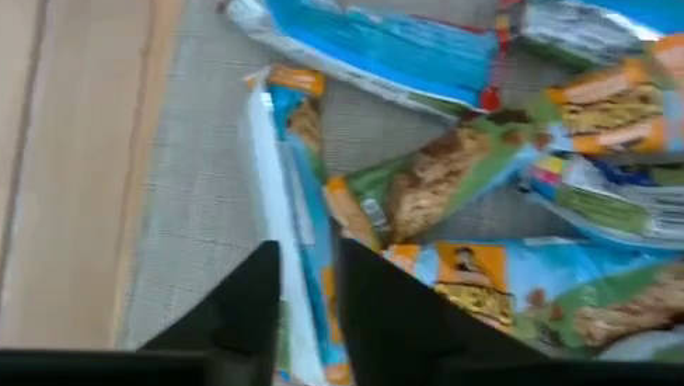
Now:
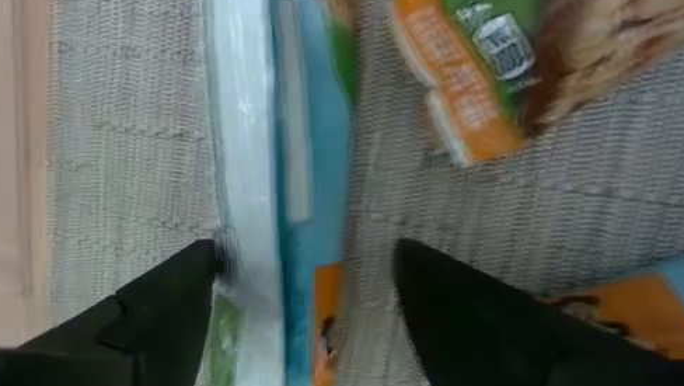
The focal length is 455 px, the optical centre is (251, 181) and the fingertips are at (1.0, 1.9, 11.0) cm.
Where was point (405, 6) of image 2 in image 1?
[333, 186]
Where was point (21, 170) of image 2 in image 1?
[115, 256]
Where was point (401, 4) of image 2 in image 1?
[331, 185]
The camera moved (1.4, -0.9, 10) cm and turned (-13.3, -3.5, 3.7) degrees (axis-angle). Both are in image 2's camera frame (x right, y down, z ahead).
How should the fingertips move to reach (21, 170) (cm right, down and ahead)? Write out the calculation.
Same point in image 1: (115, 256)
Lens distortion: small
Without the rotation = (115, 256) rotated by (13.3, 3.5, -3.7) degrees = (148, 157)
Disparity in x = 148 - 21 = 127 px
Pixels from centre = 148 - 251 = -103 px
Depth = (focal length * move right - pixels from centre * move ahead) / disparity = (455 * 1.4 - (-103) * 10) / 127 = (637 - (-1030)) / 127 = 1667 / 127 = 13.1 cm
Right of the camera = (x - centre x) * depth / focal length = (21 - 251) * 13.1 / 455 = -6.6 cm
Down from the camera = (y - centre y) * depth / focal length = (170 - 181) * 13.1 / 455 = -0.3 cm
Offset = (right, down, depth) - fingertips = (-6.6, -0.3, 13.1) - (1.0, 1.9, 11.0) = (-7.6, -2.2, 2.1) cm
Between the fingers? no
